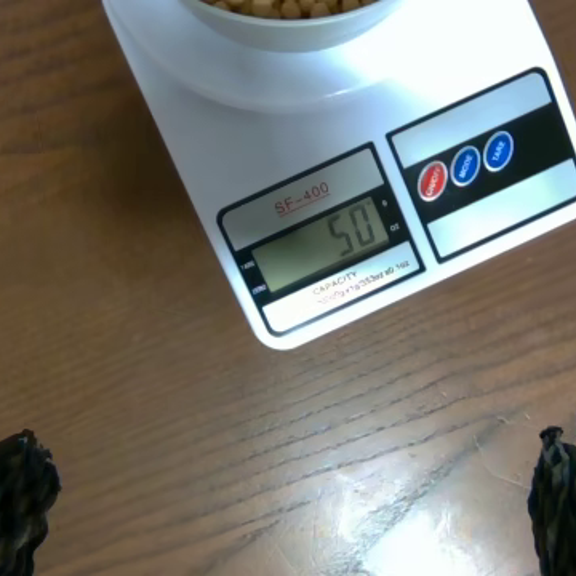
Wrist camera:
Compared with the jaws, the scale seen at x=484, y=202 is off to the right.
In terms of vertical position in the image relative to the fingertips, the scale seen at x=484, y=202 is further up.
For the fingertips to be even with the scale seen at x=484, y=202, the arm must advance 0.13 metres.
